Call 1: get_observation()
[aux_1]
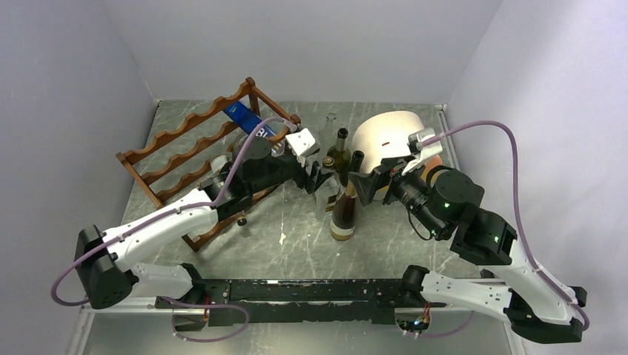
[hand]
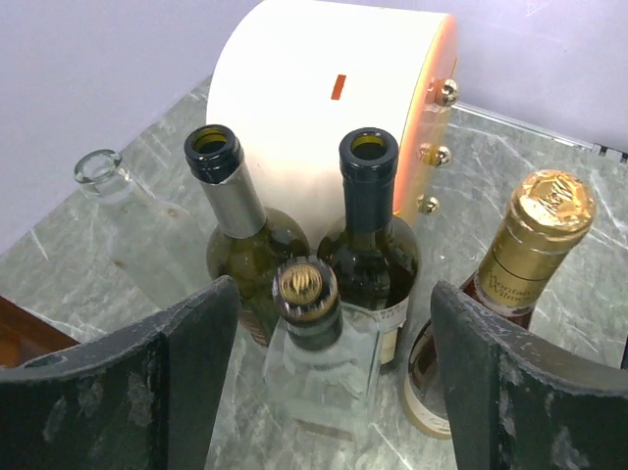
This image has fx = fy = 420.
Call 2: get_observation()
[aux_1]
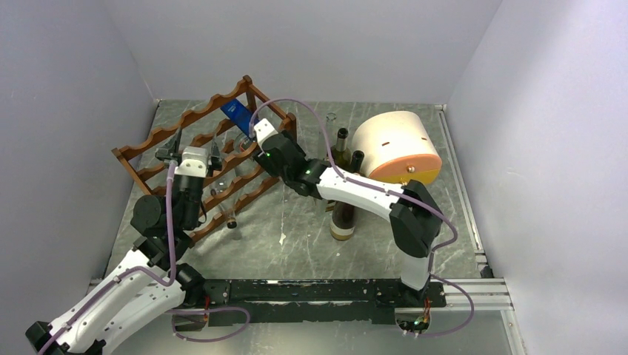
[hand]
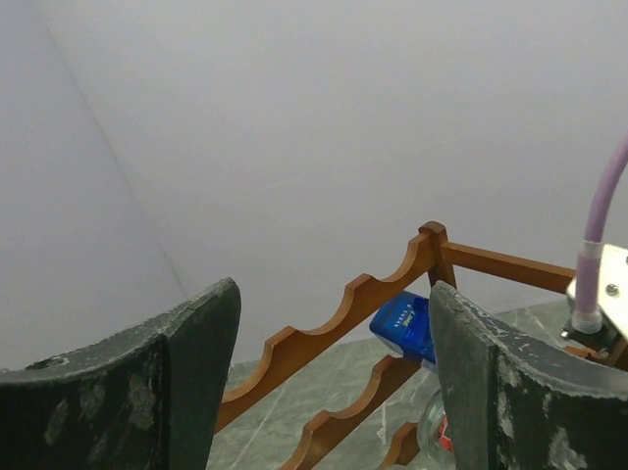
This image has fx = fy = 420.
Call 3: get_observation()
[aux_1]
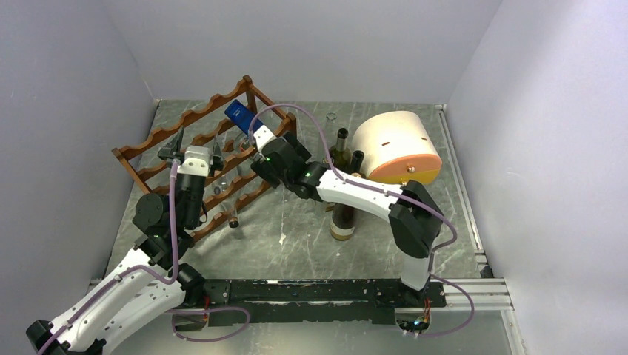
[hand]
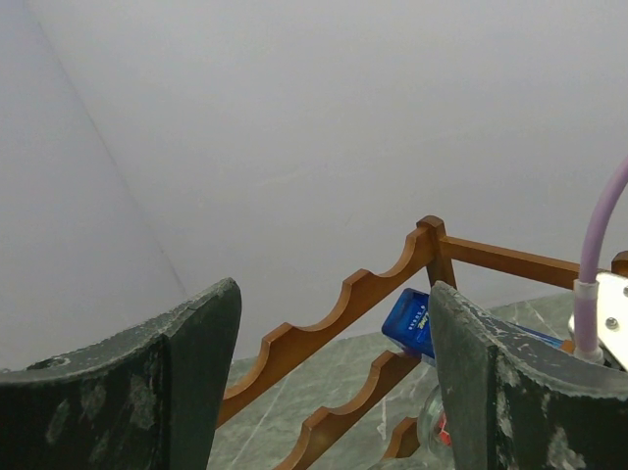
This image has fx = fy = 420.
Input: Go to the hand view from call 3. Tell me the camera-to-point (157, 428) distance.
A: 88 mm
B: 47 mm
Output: A: 88 mm
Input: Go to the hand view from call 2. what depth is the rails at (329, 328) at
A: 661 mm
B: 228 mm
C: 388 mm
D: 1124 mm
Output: C: 388 mm
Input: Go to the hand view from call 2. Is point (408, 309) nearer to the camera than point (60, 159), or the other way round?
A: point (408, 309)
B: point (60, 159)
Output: A: point (408, 309)
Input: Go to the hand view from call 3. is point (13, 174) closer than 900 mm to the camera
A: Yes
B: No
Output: A: Yes
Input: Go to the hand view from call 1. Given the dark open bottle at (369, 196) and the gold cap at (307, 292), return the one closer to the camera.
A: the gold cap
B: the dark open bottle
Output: A: the gold cap
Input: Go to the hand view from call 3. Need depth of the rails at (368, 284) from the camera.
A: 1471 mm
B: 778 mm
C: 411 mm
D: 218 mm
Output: C: 411 mm
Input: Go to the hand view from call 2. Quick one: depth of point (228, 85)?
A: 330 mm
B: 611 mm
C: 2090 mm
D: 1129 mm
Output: B: 611 mm
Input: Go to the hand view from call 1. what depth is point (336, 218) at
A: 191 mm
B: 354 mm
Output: B: 354 mm
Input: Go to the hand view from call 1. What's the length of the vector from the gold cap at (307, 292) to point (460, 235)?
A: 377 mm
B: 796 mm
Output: A: 377 mm
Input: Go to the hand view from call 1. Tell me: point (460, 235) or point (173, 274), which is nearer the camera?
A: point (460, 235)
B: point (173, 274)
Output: B: point (173, 274)
